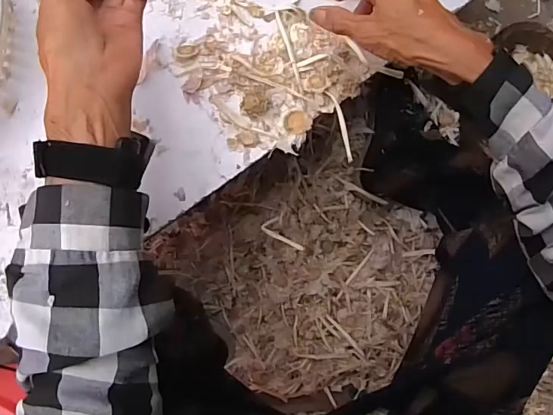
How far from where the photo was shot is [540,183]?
280 mm

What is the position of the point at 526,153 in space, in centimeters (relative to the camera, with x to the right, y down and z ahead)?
(16.7, -3.0, 27.8)

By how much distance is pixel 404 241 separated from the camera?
70.3cm

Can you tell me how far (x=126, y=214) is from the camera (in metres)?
0.253

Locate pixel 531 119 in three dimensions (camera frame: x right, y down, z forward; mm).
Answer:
(170, -52, 273)

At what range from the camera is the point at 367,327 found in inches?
27.41

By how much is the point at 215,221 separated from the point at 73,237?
0.443 m

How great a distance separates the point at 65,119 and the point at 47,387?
15.1 cm

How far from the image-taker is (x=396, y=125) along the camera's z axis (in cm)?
66.9

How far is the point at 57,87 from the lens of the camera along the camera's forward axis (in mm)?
233

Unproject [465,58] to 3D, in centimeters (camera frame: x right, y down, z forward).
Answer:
(12.9, -9.6, 28.4)

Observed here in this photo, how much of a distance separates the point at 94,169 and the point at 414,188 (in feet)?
1.371

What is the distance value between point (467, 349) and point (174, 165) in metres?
0.304

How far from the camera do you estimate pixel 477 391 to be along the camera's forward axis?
1.235ft

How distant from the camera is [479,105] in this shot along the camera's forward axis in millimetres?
290

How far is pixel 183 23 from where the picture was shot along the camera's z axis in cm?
40.0
